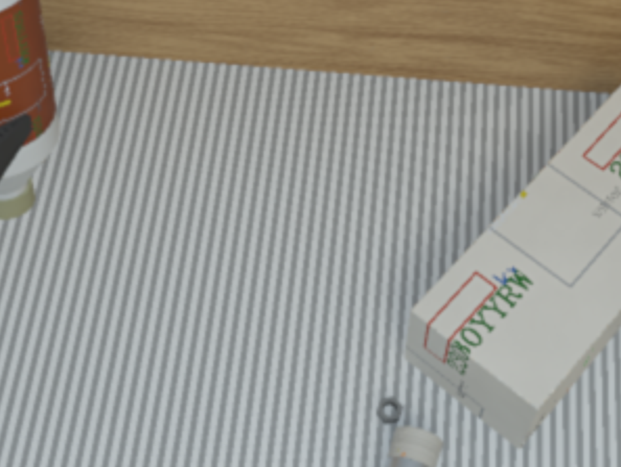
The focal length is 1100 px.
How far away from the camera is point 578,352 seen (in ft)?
2.24

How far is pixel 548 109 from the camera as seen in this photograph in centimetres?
87.0

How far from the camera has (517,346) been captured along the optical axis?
2.248 feet

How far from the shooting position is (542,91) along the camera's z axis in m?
0.88

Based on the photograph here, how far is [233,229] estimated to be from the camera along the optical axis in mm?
824

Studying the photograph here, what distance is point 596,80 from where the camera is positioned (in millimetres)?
863

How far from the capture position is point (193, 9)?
0.84m
